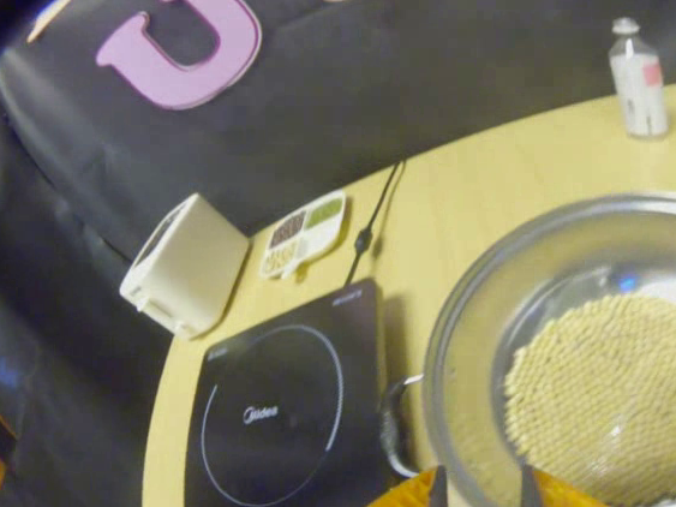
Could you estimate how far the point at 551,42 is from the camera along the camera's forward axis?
0.436m

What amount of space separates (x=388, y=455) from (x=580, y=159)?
43.7 cm

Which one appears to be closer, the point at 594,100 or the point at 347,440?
the point at 347,440

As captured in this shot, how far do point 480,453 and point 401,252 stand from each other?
0.981 ft

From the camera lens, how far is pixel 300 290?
53.0cm

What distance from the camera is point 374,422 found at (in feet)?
0.843

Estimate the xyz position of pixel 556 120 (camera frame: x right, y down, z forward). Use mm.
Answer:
(311, -250, 499)

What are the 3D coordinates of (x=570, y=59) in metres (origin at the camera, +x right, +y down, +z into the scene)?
(0.309, -0.362, 0.449)

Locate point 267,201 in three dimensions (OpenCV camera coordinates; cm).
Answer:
(-13.5, -11.0, 70.5)

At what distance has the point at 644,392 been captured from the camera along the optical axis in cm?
18.5

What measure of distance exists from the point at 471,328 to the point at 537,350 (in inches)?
2.54

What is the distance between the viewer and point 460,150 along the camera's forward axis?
1.884 ft

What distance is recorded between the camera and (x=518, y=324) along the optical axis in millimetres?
266

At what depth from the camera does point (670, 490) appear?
12.3cm

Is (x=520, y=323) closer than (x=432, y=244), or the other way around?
(x=520, y=323)

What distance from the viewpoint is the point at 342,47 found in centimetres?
49.9

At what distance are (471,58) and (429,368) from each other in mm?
500

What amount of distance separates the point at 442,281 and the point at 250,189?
1.433 feet

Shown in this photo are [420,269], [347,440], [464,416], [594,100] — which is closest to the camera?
[464,416]

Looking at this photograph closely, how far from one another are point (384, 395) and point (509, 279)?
0.138 metres

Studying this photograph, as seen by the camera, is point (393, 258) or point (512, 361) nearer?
point (512, 361)

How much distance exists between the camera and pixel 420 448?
0.264m

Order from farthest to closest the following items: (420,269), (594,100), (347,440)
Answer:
(594,100), (420,269), (347,440)
